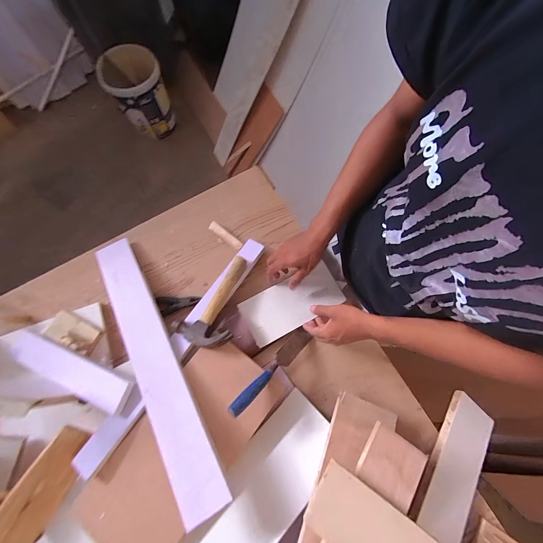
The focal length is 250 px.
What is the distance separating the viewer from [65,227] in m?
1.39

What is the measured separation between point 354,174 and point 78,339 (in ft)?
2.14

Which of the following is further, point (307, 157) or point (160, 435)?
point (307, 157)

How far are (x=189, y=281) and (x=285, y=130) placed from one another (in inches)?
38.97

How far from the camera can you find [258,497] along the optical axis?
47.6cm

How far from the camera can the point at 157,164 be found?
1540 mm

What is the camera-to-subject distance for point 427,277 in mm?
364

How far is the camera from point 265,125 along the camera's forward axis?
1.23 m

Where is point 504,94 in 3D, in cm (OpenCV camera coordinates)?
(17.4, -13.2, 18.7)

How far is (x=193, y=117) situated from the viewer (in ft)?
5.17

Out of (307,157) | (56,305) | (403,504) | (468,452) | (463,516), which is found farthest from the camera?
(307,157)

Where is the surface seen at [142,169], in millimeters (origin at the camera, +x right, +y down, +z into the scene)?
(-752, -593, 1461)

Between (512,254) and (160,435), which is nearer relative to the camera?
(512,254)

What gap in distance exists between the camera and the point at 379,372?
0.57 m

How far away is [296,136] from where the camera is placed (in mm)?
1270

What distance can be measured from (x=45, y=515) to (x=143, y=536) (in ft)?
0.56

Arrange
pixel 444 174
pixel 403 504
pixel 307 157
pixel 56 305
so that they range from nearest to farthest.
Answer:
pixel 444 174 → pixel 403 504 → pixel 56 305 → pixel 307 157

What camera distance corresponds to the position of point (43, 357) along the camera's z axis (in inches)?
20.95

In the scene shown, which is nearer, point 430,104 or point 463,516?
point 430,104

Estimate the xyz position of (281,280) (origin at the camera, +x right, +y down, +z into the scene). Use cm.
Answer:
(2.5, 2.1, 61.4)

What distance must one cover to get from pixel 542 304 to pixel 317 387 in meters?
0.44

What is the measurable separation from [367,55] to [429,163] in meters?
1.17

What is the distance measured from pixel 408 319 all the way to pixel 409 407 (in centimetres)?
26.1
